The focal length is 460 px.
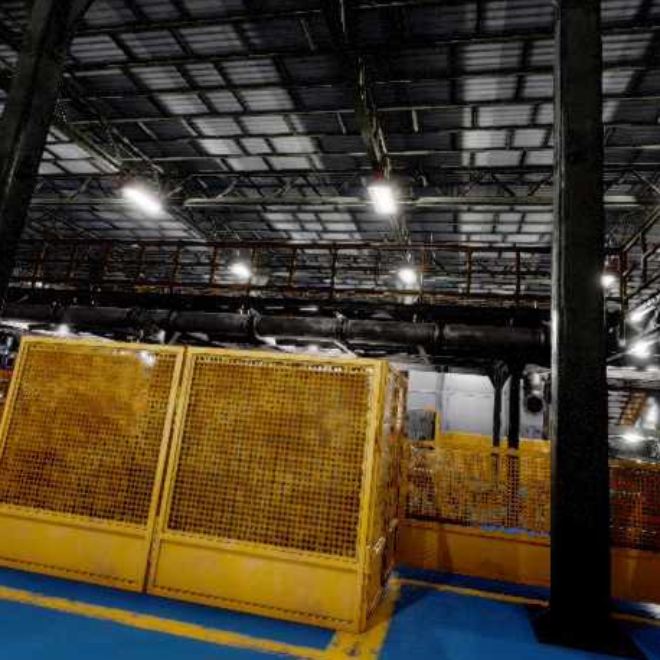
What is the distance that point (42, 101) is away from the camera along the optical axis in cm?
720

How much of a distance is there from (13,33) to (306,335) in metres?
9.19

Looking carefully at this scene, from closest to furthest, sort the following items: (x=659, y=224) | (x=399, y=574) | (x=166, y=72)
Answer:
1. (x=399, y=574)
2. (x=166, y=72)
3. (x=659, y=224)

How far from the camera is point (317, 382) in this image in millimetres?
4347

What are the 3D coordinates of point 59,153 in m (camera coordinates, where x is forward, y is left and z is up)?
(15.64, 8.71, 5.76)

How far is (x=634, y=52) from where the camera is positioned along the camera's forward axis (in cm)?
848

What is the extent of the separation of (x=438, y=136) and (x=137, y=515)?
36.5 feet

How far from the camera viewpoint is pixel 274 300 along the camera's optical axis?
10701mm

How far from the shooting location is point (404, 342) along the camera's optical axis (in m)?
9.26

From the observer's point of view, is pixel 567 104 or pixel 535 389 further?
pixel 535 389

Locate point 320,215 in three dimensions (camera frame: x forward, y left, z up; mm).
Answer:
(17849, 301, 4444)

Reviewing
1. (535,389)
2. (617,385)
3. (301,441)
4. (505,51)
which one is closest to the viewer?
(301,441)

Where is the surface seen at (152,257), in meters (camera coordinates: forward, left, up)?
(25.83, 9.55, 3.97)

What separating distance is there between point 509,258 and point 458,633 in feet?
59.8

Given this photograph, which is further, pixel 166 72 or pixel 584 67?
pixel 166 72

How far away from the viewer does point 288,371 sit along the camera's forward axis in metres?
4.45

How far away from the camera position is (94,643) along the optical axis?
3.44 m

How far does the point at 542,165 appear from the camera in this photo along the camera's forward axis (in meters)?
12.6

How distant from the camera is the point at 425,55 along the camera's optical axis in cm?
935

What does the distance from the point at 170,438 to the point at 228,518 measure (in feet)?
3.12

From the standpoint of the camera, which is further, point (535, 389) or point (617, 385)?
point (617, 385)

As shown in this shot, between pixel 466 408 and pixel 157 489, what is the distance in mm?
31484

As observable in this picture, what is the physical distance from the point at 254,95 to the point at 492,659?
38.9ft
